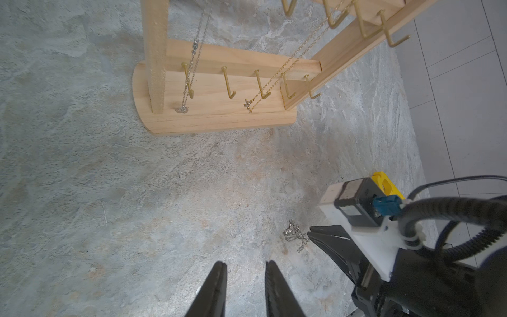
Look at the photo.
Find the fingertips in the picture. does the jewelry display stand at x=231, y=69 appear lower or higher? higher
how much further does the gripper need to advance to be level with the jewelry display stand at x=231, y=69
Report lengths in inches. about 5.8 inches
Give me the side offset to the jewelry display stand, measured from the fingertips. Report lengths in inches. left by 0.6 inches
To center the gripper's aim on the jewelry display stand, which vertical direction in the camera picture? up
